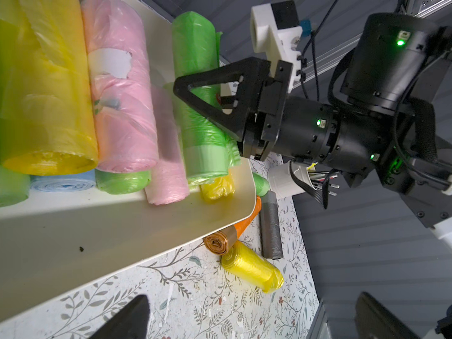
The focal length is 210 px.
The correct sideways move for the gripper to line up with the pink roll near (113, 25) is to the left.
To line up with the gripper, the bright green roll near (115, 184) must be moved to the right in this image.
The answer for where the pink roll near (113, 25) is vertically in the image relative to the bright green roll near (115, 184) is up.
